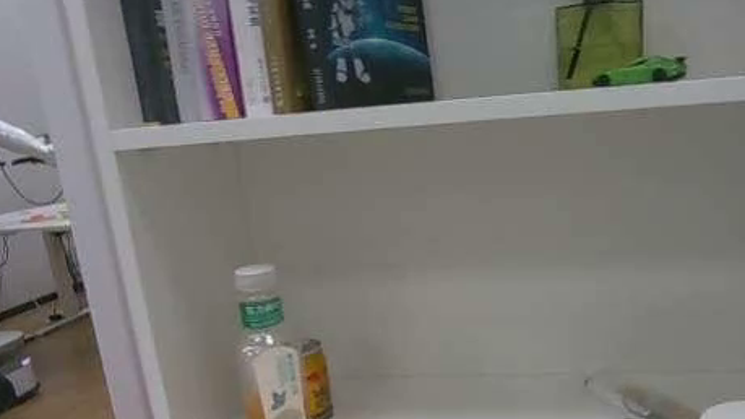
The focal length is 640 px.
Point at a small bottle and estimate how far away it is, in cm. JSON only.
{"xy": [271, 364], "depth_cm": 60.6}
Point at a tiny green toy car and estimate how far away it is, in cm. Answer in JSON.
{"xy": [646, 69], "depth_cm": 53.9}
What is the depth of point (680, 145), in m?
0.707
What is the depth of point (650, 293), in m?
0.755
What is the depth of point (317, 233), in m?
0.796
